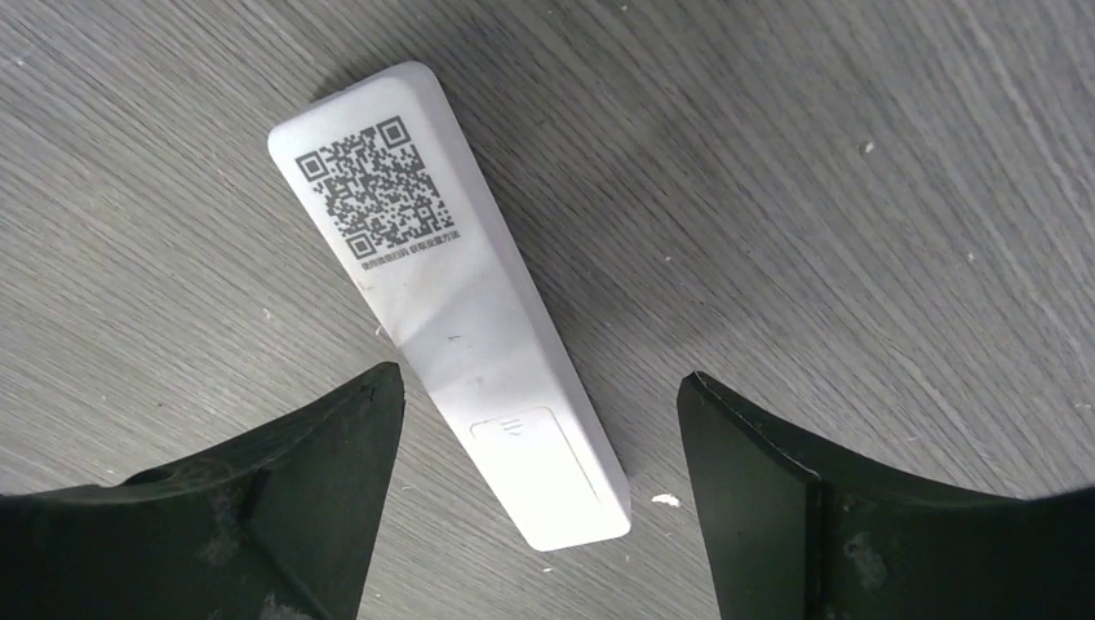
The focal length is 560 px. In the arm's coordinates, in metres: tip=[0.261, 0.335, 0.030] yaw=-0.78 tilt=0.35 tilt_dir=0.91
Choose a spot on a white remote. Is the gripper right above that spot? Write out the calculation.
White remote: at (375, 158)
Spot straight below the gripper: (539, 375)
Offset right in the image ≈ -0.033 m
Offset up in the image ≈ 0.059 m
Image right, in the arm's axes = (cos(yaw), sin(yaw)) = (cos(-0.78), sin(-0.78)) = (0.711, -0.703)
Image up, in the arm's axes = (-sin(yaw), cos(yaw)) = (0.703, 0.711)
Move = offset right × image right + offset up × image up = -0.033 × (0.711, -0.703) + 0.059 × (0.703, 0.711) = (0.018, 0.065) m
New position = tip + move = (0.261, 0.335) + (0.018, 0.065) = (0.279, 0.400) m
Distance to move = √(0.018² + 0.065²) = 0.067 m
Lined up (within 0.02 m)? 0.067 ≥ 0.02, so no
